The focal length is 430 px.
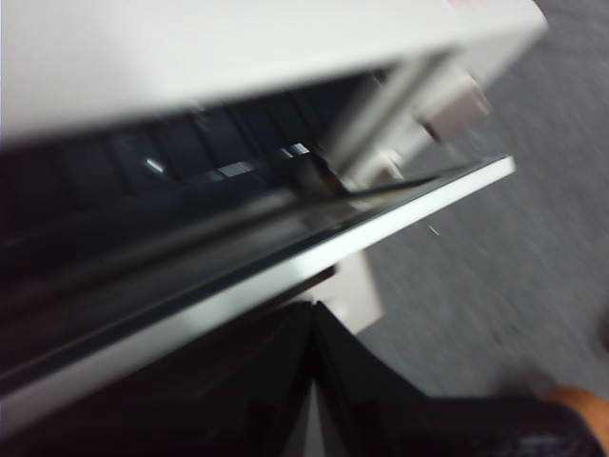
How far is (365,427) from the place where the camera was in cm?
6.1

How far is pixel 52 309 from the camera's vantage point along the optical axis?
223 mm

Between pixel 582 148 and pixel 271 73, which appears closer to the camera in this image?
pixel 271 73

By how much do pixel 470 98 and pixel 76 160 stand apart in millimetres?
234

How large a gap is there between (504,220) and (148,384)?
38.4 centimetres

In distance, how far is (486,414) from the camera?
0.054m

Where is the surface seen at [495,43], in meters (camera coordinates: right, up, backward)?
(0.081, 0.083, -0.193)

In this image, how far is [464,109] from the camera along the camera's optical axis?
0.226m

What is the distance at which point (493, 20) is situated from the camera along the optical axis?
0.581 feet

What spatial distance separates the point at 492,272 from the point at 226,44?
1.115ft

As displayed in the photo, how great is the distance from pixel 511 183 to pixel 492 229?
0.226 feet

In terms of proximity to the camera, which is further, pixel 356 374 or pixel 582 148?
pixel 582 148

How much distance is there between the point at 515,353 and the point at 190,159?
304 millimetres

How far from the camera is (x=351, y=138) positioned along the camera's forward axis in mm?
239

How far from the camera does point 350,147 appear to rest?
9.68 inches

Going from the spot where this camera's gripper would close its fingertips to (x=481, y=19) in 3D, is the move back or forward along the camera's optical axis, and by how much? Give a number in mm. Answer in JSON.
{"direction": "forward", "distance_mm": 51}

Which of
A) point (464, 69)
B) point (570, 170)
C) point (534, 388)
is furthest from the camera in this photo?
point (570, 170)

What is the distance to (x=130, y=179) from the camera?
0.914 ft

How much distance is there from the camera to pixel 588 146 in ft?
1.705

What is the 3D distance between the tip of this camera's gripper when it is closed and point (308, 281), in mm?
48

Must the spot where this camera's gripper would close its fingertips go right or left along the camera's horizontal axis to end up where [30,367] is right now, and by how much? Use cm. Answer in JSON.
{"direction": "left", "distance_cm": 6.1}

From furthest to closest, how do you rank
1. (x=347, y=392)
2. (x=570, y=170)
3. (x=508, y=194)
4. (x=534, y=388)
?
(x=570, y=170), (x=508, y=194), (x=534, y=388), (x=347, y=392)

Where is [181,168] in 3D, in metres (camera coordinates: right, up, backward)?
(-0.089, 0.041, -0.293)

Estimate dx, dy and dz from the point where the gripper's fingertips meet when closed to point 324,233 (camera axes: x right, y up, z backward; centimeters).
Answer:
(0.3, 2.8, -1.1)

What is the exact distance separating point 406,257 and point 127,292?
22.3cm

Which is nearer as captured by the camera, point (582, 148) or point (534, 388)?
point (534, 388)

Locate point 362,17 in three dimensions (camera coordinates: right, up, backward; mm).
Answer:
(17, 72, -148)
